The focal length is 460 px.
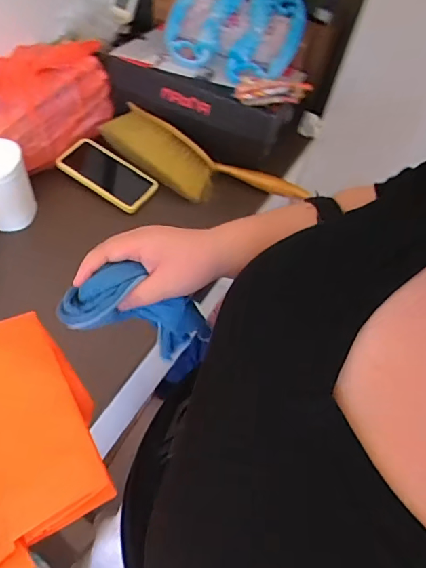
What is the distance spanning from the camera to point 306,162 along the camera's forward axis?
36.89 inches

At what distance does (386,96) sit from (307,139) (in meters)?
0.171

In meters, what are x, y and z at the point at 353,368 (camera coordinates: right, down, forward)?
(0.070, 0.042, 0.233)

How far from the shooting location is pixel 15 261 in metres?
0.744

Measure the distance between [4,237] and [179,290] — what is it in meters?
0.462

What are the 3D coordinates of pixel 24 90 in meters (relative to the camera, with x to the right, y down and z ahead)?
(-0.310, -0.317, 0.726)

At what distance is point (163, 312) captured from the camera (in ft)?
1.404

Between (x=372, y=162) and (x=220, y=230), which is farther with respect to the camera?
(x=372, y=162)

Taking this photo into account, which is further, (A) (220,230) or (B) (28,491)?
(A) (220,230)

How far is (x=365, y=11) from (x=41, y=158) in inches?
23.12

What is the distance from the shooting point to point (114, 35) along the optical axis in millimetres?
890

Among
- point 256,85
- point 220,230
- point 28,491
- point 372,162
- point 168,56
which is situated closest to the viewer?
point 28,491

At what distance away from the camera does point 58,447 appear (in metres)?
0.337

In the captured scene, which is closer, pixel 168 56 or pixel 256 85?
pixel 256 85

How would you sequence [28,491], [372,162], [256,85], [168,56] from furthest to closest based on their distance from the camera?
[372,162], [168,56], [256,85], [28,491]

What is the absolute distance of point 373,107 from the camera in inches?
34.13

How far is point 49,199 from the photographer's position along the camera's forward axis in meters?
0.775

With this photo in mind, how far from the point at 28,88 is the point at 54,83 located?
0.156 feet

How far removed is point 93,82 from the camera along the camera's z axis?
2.636 feet

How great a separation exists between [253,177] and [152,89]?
0.238 m

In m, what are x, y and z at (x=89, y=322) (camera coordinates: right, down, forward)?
(-0.106, 0.033, 0.390)

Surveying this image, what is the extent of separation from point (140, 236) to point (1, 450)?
7.92 inches

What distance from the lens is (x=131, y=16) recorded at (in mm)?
1003
